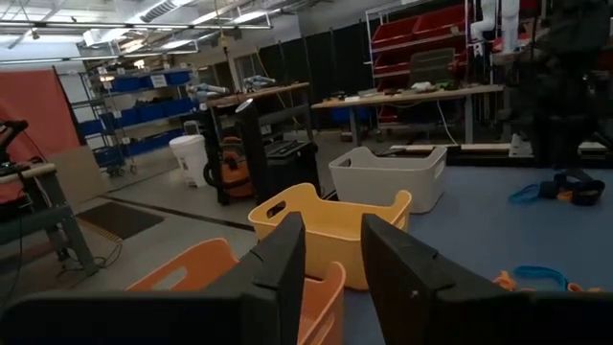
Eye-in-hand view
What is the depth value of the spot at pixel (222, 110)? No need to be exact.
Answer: That's 3.5 m.
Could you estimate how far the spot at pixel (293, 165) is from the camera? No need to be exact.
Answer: Its depth is about 2.5 m.
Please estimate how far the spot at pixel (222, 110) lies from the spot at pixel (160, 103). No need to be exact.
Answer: About 1.7 m.
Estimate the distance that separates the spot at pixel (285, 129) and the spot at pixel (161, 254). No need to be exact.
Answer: 2.9 m or so.
